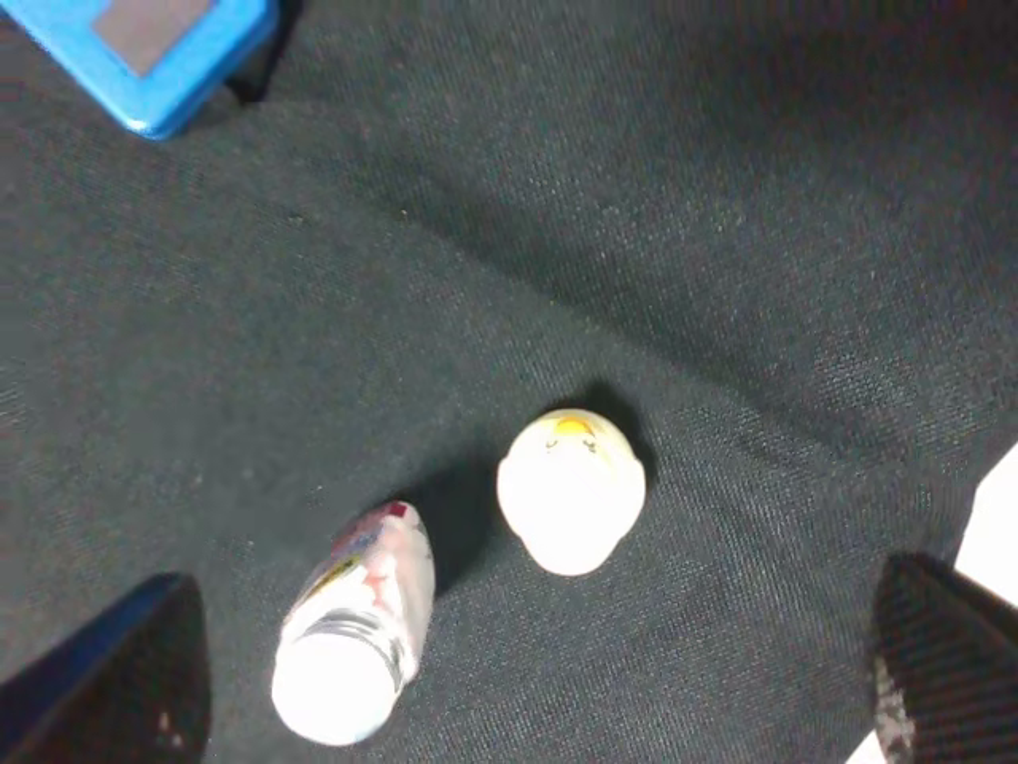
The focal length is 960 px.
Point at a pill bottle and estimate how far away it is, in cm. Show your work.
Pixel: (352, 640)
Edge pixels: (304, 589), (418, 659)
Size in the image = sqrt((418 - 304)^2 + (659 - 589)^2) = 134 px
True size ≈ 3.8 cm
Depth = focal length * true size / size in the image = 960 * 3.8 / 134 = 27.2 cm
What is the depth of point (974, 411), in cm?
31.0
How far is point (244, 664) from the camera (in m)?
0.341
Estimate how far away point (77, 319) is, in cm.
31.5
